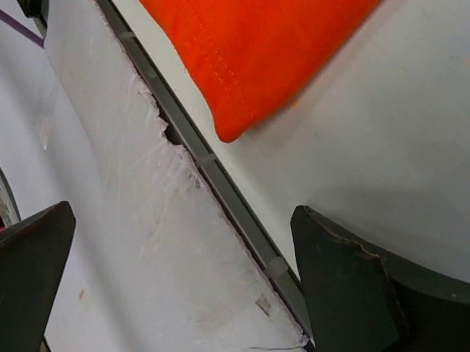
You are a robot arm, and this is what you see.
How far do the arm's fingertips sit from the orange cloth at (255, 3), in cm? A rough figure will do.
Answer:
8 centimeters.
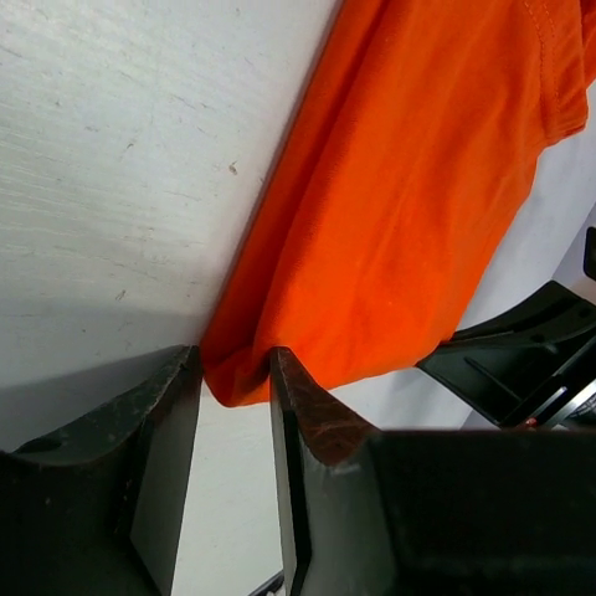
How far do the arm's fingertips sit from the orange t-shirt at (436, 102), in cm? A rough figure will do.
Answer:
11 centimeters.
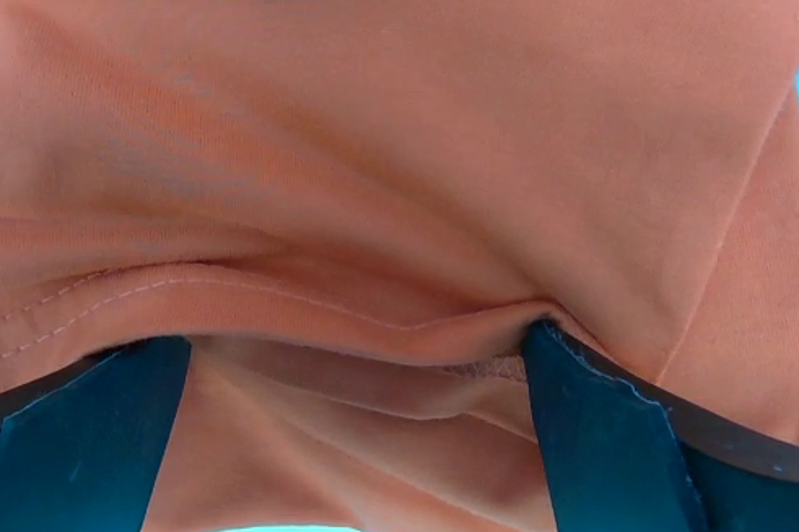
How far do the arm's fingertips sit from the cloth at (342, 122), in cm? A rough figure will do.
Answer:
5 centimeters.
